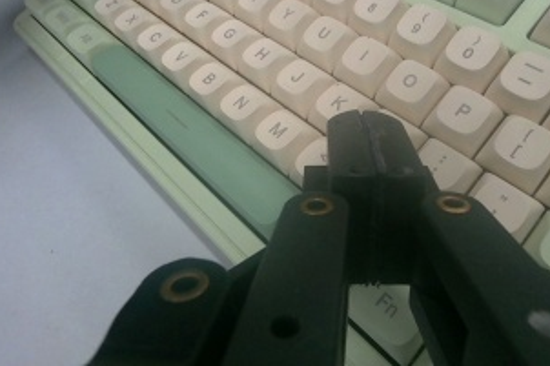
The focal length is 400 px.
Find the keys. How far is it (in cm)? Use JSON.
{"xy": [312, 30], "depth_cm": 14.1}
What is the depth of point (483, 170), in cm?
11.1
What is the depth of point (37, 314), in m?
0.142
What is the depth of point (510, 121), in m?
0.109
